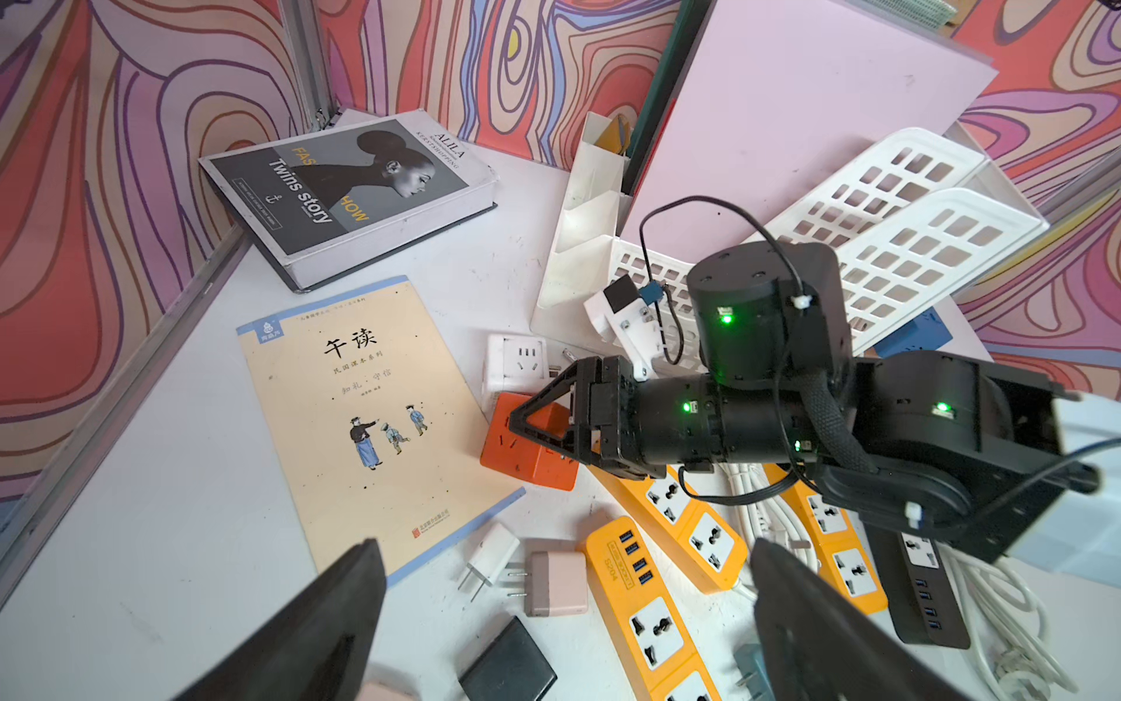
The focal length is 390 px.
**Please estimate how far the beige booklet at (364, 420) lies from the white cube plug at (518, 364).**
144mm.

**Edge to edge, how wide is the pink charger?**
48mm.

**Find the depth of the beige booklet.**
350mm.

